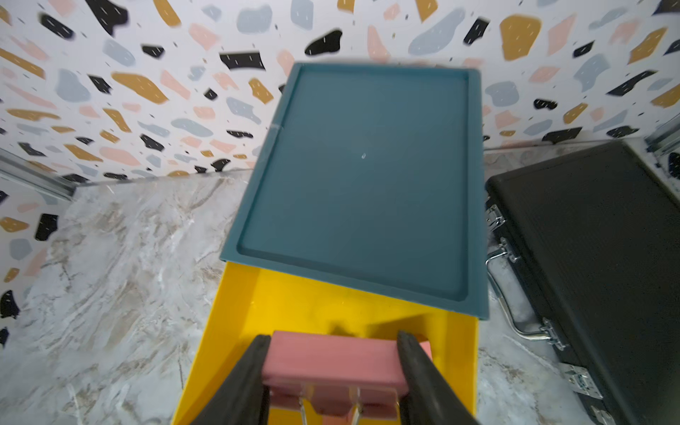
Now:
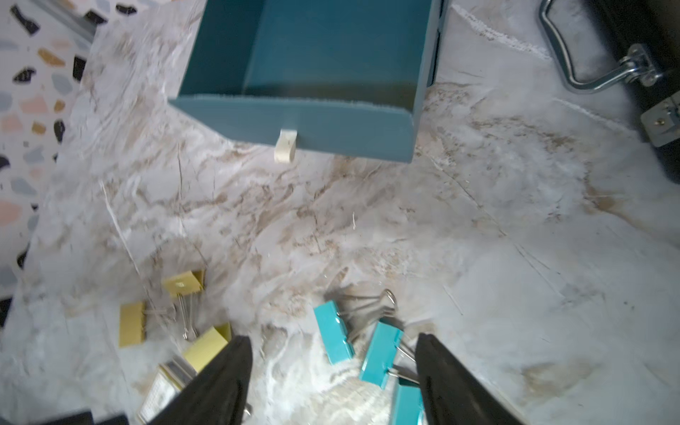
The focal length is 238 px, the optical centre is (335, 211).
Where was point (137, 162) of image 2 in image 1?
[125, 364]
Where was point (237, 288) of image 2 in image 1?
out of view
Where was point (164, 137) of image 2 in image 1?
[162, 335]
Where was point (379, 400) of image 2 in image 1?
out of view
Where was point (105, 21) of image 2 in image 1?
[88, 183]
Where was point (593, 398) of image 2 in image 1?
out of view
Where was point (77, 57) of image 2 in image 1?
[43, 216]
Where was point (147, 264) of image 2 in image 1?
out of view
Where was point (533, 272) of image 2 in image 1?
out of view
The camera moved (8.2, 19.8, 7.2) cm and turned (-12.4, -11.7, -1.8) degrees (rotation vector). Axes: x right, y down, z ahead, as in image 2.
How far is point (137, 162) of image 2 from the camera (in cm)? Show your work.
Match in image 1: (125, 364)
Lens distortion: small, but non-square pixels can throw off triangulation
Estimated depth: about 39.5 cm
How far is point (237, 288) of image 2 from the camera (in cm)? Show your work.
Match in image 1: out of view, so can't triangulate
Estimated depth: about 29.0 cm
